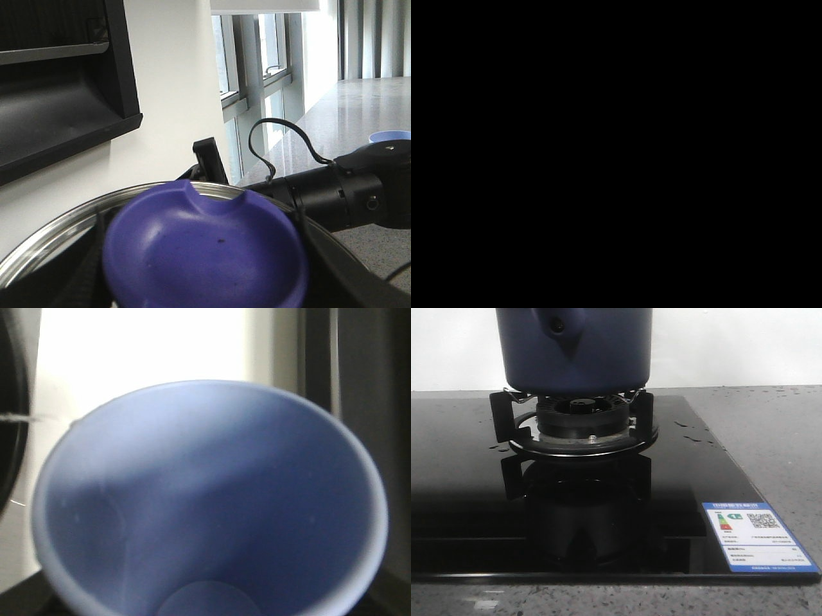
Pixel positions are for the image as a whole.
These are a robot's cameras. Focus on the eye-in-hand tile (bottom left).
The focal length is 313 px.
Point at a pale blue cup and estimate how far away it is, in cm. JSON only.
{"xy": [212, 500], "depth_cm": 13.6}
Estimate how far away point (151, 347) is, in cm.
37.1
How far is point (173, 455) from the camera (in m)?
0.121
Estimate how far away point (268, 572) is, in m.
0.126
